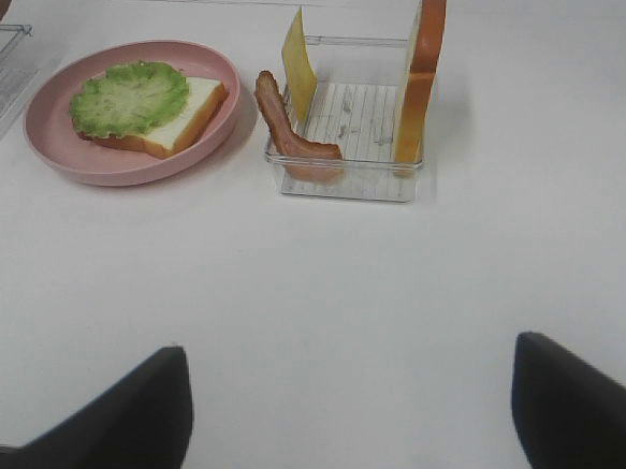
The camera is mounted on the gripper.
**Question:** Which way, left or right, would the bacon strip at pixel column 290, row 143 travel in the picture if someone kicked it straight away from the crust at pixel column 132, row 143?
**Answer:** Right.

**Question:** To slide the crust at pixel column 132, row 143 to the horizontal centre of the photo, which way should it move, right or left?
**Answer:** Right.

